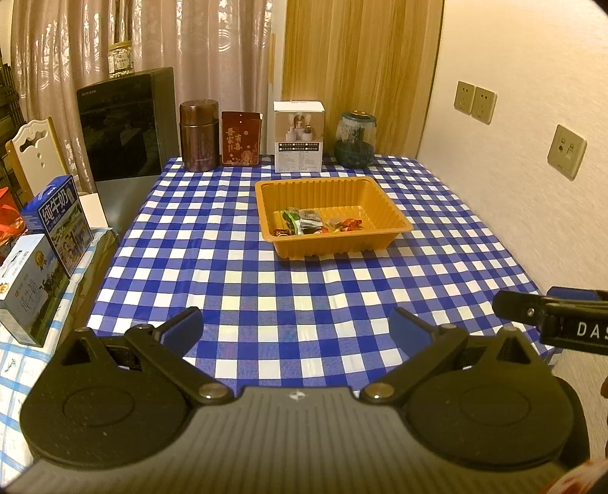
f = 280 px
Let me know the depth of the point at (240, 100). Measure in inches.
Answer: 59.5
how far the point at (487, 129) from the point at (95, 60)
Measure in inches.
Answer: 78.0
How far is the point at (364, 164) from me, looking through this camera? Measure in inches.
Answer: 32.7
